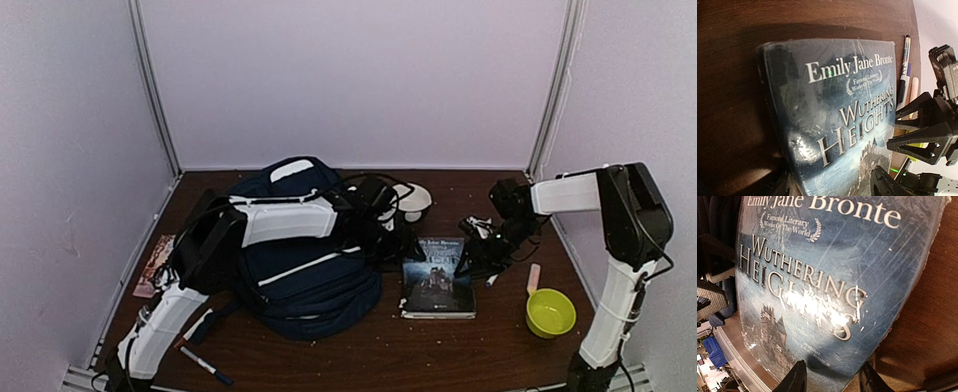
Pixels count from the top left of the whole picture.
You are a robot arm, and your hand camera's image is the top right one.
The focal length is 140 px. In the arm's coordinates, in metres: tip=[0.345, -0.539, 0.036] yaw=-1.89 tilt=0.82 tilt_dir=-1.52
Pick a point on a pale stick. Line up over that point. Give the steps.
Pale stick: pixel (913, 92)
Going straight down, the gripper lands at: (829, 171)
Gap right in the image ≈ 0.277 m
Gap up in the image ≈ 0.047 m
Image right, in the arm's axes = (cos(yaw), sin(yaw)) = (cos(-1.89), sin(-1.89)) = (-0.314, -0.949)
Image up, in the arm's axes = (-sin(yaw), cos(yaw)) = (0.949, -0.314)
Move = gap right × image right + gap up × image up = 0.277 × (-0.314, -0.949) + 0.047 × (0.949, -0.314) = (-0.042, -0.278) m
New position = tip + move = (0.345, -0.539) + (-0.042, -0.278) = (0.303, -0.817) m
Distance to move = √((-0.042)² + (-0.278)²) = 0.281 m
Lined up before moving (within 0.02 m)? 0.281 ≥ 0.02, so no
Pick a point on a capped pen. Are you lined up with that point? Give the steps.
Capped pen: pixel (904, 67)
Going straight down, the gripper lands at: (829, 171)
Gap right in the image ≈ 0.189 m
Gap up in the image ≈ 0.095 m
Image right, in the arm's axes = (cos(yaw), sin(yaw)) = (cos(-1.89), sin(-1.89)) = (-0.314, -0.949)
Image up, in the arm's axes = (-sin(yaw), cos(yaw)) = (0.949, -0.314)
Move = gap right × image right + gap up × image up = 0.189 × (-0.314, -0.949) + 0.095 × (0.949, -0.314) = (0.031, -0.209) m
New position = tip + move = (0.345, -0.539) + (0.031, -0.209) = (0.376, -0.748) m
Distance to move = √(0.031² + (-0.209)²) = 0.211 m
Lined up (within 0.02 m)? 0.211 ≥ 0.02, so no
